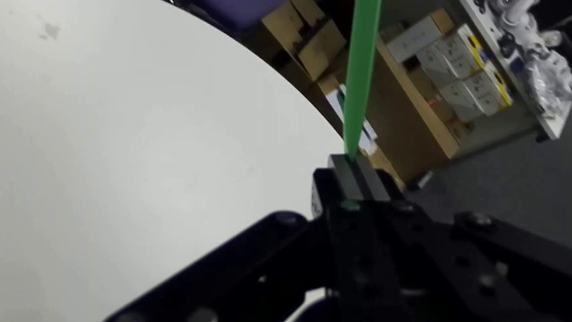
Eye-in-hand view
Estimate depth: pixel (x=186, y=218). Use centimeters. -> 62.9 centimetres
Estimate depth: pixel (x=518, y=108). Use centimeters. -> 197.7 centimetres
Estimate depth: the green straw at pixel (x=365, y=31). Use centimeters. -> 15.6 centimetres
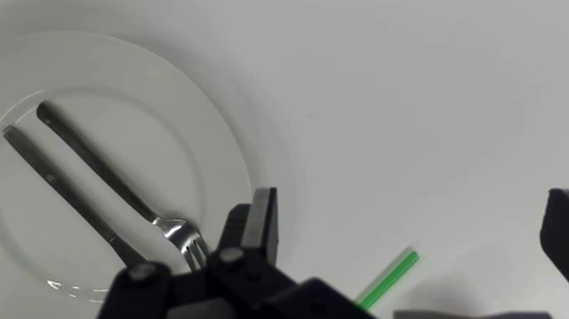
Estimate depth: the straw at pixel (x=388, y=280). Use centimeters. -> 40.1 centimetres
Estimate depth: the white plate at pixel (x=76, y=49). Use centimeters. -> 34.9 centimetres
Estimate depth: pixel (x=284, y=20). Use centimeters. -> 35.6 centimetres
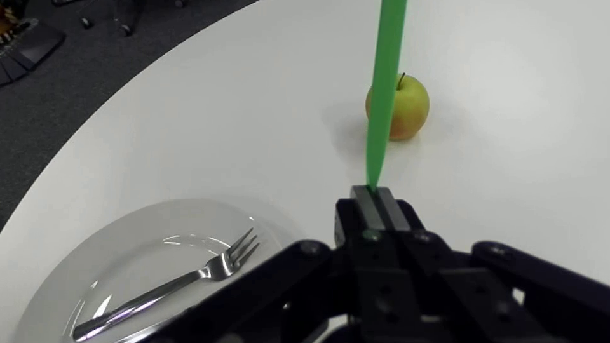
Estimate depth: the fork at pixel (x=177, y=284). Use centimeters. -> 39.4 centimetres
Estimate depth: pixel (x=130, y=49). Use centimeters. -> 226.6 centimetres
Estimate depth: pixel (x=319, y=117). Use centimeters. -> 54.3 centimetres
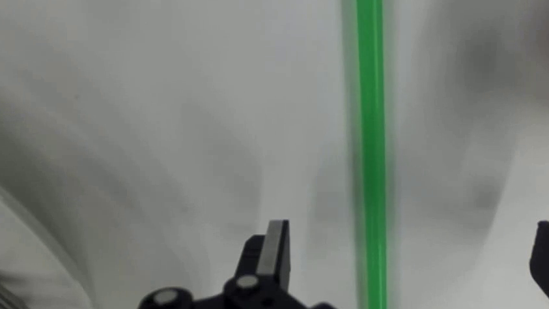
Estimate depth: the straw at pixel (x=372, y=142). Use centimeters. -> 15.5 centimetres
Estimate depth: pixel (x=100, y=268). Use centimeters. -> 18.1 centimetres
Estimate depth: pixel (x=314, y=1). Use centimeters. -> 14.2 centimetres
